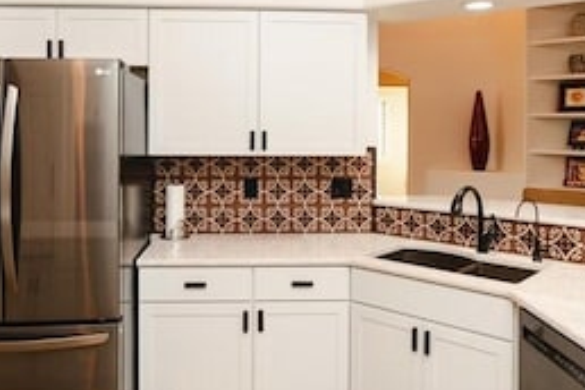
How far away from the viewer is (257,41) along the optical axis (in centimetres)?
308

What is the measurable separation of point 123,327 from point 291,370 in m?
0.87

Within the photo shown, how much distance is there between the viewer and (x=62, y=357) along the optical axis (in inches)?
94.4

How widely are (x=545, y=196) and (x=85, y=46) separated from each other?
3087mm

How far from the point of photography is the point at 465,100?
21.2 feet

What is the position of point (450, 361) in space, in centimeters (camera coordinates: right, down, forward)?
(65, 69, 251)

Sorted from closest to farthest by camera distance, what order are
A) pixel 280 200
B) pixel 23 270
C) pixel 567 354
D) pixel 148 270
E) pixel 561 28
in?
1. pixel 567 354
2. pixel 23 270
3. pixel 148 270
4. pixel 280 200
5. pixel 561 28

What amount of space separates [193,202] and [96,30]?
43.7 inches

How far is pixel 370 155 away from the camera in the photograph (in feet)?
11.6

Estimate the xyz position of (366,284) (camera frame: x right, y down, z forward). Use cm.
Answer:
(34, 42, 282)

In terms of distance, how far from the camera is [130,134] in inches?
104

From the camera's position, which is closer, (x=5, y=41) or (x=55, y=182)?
(x=55, y=182)

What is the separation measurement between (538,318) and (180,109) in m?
1.96

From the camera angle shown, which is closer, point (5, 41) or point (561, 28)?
point (5, 41)

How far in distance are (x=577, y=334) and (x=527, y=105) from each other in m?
3.71

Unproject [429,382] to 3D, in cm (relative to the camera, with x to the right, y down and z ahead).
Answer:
(58, 79, 259)

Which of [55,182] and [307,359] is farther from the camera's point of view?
[307,359]

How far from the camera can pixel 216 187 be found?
11.4ft

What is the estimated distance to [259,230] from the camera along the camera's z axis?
3495mm

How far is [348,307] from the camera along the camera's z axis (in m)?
2.89

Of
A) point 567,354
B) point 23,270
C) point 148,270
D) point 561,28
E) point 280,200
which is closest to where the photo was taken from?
point 567,354

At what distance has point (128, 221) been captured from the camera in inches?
103

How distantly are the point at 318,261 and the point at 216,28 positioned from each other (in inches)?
52.2
